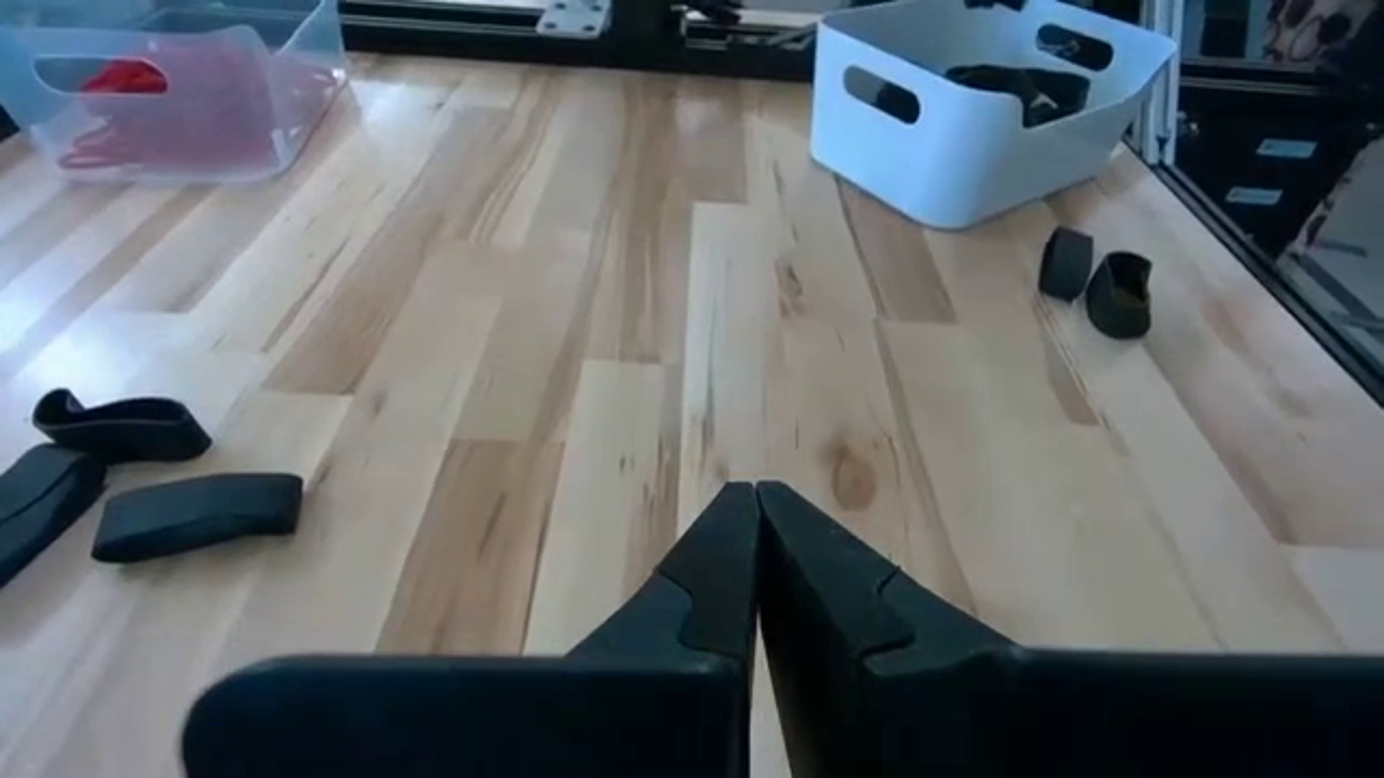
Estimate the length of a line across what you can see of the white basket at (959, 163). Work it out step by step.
Physical span ≈ 19.6 cm
Edge pixels: (814, 114), (1134, 114)
Apparent span = 1134 − 814 = 320 px
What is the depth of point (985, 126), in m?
0.353
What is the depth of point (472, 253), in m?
0.356
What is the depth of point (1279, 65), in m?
0.591
